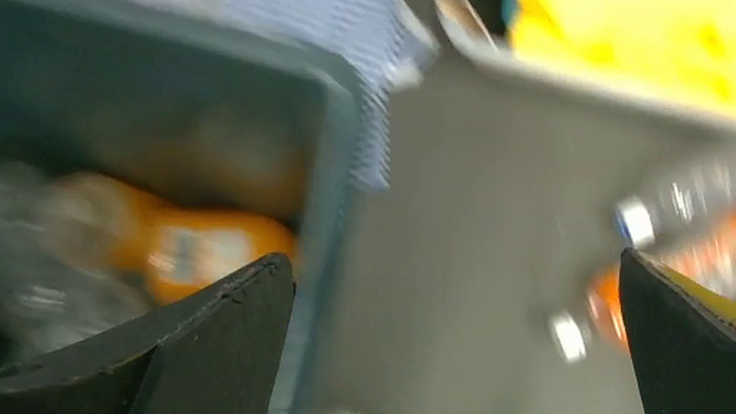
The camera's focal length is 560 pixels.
* **the orange bottle near <198, 248> L-R distance from jaws:** 0.167 m to the left
* **forward fingertip travel left to the orange bottle near <198, 248>:** 0.125 m
* **the bin near <198, 111> lateral offset from the jaws:** 0.108 m to the left
* **the bin near <198, 111> distance to camera:** 0.237 m
